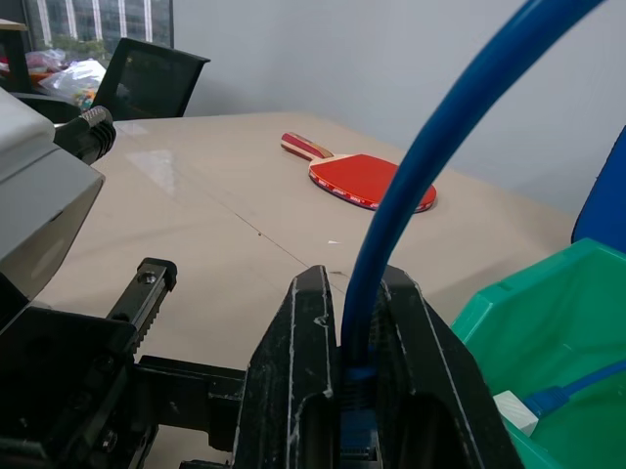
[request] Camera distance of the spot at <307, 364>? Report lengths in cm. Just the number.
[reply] 6.1
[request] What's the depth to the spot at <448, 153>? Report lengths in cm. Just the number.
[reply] 5.7
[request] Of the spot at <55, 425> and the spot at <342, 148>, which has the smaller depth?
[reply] spot at <55, 425>
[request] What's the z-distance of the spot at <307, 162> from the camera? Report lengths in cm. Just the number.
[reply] 54.3
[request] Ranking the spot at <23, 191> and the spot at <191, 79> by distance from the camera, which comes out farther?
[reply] spot at <191, 79>
